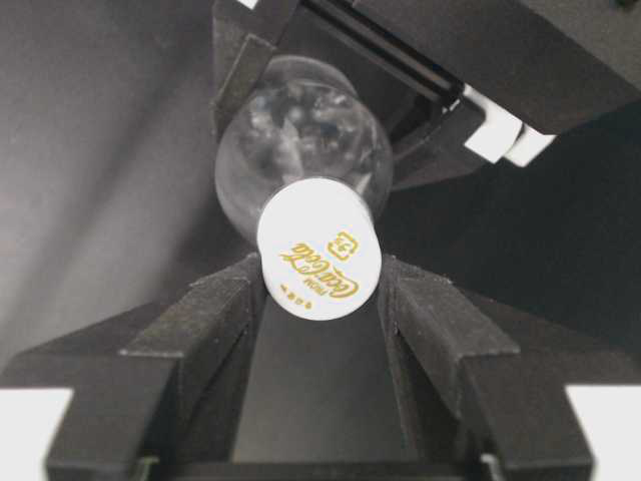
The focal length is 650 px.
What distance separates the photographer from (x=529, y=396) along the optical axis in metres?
0.08

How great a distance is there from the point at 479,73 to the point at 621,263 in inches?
10.95

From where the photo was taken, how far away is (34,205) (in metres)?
0.34

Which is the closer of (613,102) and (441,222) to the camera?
(613,102)

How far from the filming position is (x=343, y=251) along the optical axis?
0.15 metres

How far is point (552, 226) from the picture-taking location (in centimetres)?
37.6

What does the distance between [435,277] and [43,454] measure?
0.08 m

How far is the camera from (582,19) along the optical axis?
0.430ft

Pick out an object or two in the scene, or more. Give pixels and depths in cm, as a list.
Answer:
- white bottle cap (317, 250): 15.2 cm

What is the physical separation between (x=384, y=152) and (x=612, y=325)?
25.4 cm

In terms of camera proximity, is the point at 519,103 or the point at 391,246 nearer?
the point at 519,103

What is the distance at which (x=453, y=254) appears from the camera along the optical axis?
14.83 inches

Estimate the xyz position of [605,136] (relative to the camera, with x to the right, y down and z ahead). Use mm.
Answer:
(159, -62, 358)

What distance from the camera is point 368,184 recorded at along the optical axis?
0.22 metres

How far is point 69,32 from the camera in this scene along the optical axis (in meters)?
0.31

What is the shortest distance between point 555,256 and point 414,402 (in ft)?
0.94

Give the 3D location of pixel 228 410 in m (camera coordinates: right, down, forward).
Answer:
(-0.017, 0.032, 0.129)

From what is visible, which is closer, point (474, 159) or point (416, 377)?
point (416, 377)
